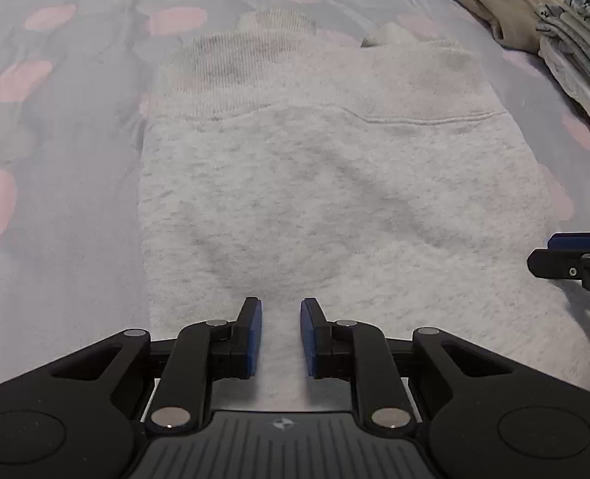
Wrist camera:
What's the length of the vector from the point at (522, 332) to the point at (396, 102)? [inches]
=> 6.5 inches
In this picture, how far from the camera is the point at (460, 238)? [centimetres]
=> Looks like 19.9 centimetres.
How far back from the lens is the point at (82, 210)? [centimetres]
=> 21.8 centimetres or so.
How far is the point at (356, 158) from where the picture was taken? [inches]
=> Roughly 7.5 inches.
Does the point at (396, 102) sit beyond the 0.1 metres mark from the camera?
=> Yes.
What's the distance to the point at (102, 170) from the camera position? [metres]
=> That's 0.236 metres.
